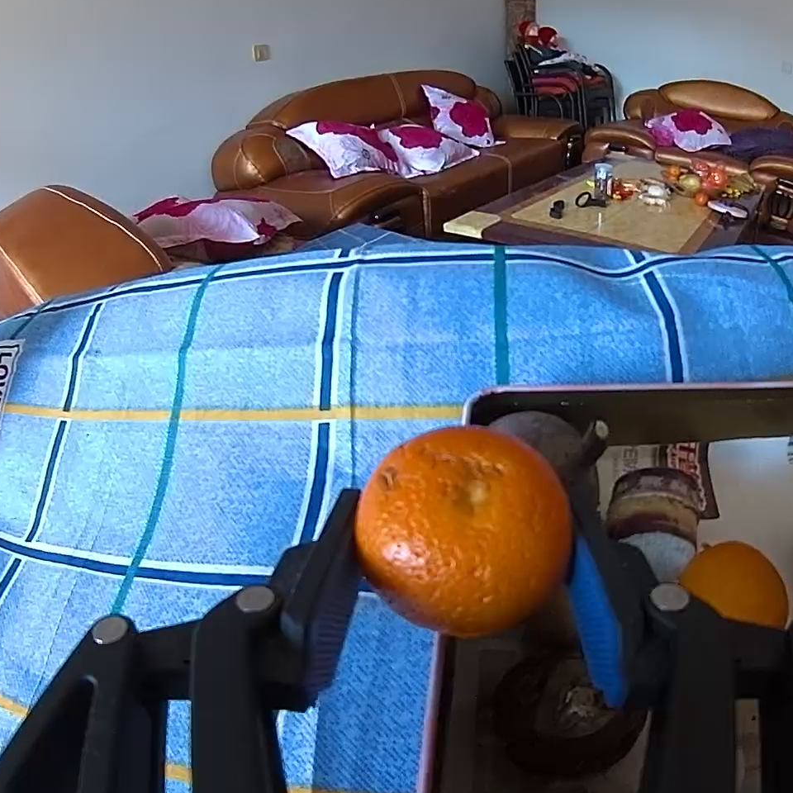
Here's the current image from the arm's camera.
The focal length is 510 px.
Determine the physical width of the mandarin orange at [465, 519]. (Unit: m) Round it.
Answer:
0.04
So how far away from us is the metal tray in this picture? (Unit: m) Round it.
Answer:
0.19
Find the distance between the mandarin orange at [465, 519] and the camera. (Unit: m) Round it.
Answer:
0.09
